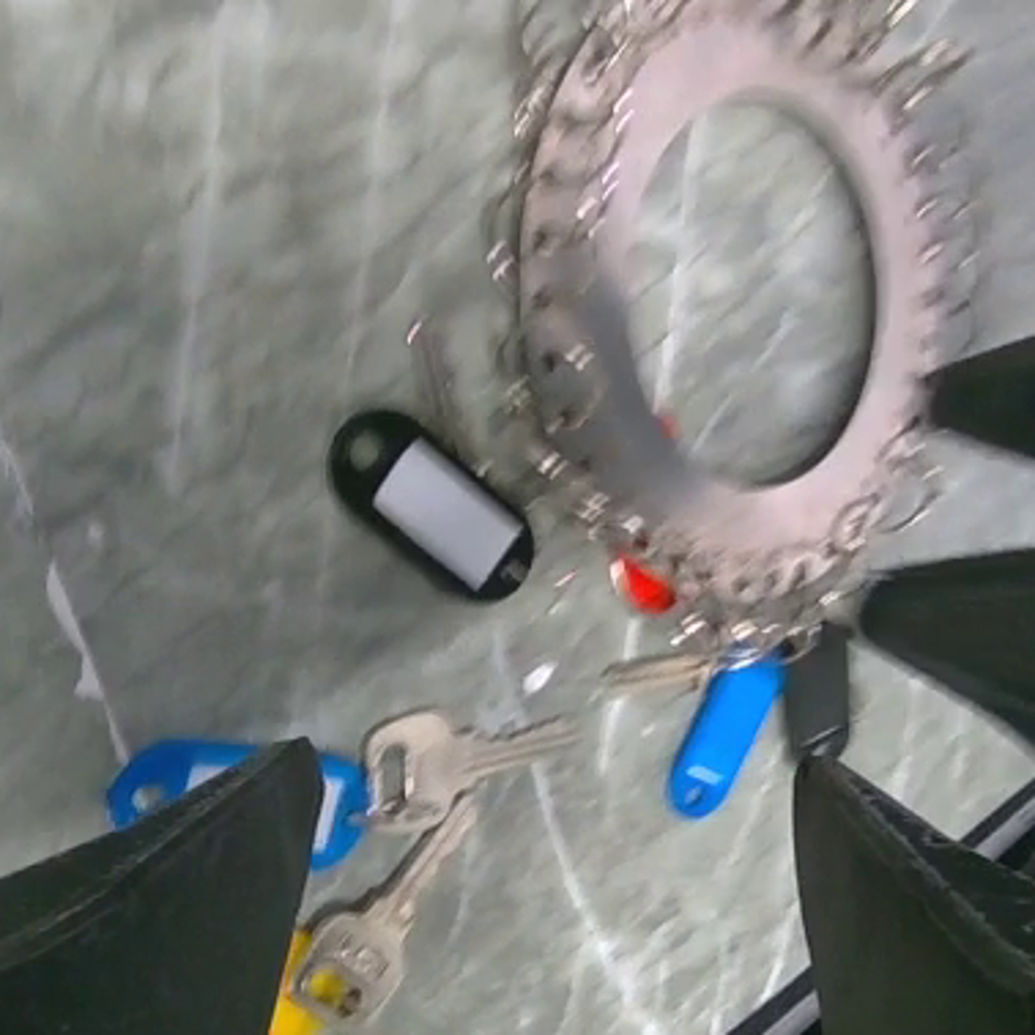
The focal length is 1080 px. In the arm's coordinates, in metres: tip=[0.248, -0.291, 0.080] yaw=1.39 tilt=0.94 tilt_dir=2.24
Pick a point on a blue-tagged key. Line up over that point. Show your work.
Blue-tagged key: at (168, 770)
Spot straight below the gripper: (318, 671)
Error right in the picture ≈ -0.029 m
Error up in the picture ≈ -0.011 m
Picture right, in the arm's axes = (cos(yaw), sin(yaw)) = (cos(1.39), sin(1.39)) = (0.180, 0.984)
Picture up, in the arm's axes = (-sin(yaw), cos(yaw)) = (-0.984, 0.180)
Move = error right × picture right + error up × picture up = -0.029 × (0.180, 0.984) + (-0.011) × (-0.984, 0.180) = (0.006, -0.031) m
Target = tip + move = (0.248, -0.291) + (0.006, -0.031) = (0.254, -0.322) m
Length of the move = √(0.006² + (-0.031)²) = 0.032 m
Lined up before moving (within 0.02 m)? 0.032 ≥ 0.02, so no
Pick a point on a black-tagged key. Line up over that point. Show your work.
Black-tagged key: at (398, 477)
Spot straight below the gripper: (318, 671)
Error right in the picture ≈ 0.016 m
Error up in the picture ≈ 0.035 m
Picture right, in the arm's axes = (cos(yaw), sin(yaw)) = (cos(1.39), sin(1.39)) = (0.180, 0.984)
Picture up, in the arm's axes = (-sin(yaw), cos(yaw)) = (-0.984, 0.180)
Move = error right × picture right + error up × picture up = 0.016 × (0.180, 0.984) + 0.035 × (-0.984, 0.180) = (-0.032, 0.022) m
Target = tip + move = (0.248, -0.291) + (-0.032, 0.022) = (0.216, -0.269) m
Length of the move = √((-0.032)² + 0.022²) = 0.039 m
Lined up before moving (within 0.02 m)? 0.039 ≥ 0.02, so no
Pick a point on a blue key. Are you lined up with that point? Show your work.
Blue key: at (740, 702)
Spot straight below the gripper: (318, 671)
Error right in the picture ≈ 0.113 m
Error up in the picture ≈ -0.026 m
Picture right, in the arm's axes = (cos(yaw), sin(yaw)) = (cos(1.39), sin(1.39)) = (0.180, 0.984)
Picture up, in the arm's axes = (-sin(yaw), cos(yaw)) = (-0.984, 0.180)
Move = error right × picture right + error up × picture up = 0.113 × (0.180, 0.984) + (-0.026) × (-0.984, 0.180) = (0.046, 0.107) m
Target = tip + move = (0.248, -0.291) + (0.046, 0.107) = (0.294, -0.184) m
Length of the move = √(0.046² + 0.107²) = 0.116 m
Lined up (within 0.02 m)? 0.116 ≥ 0.02, so no
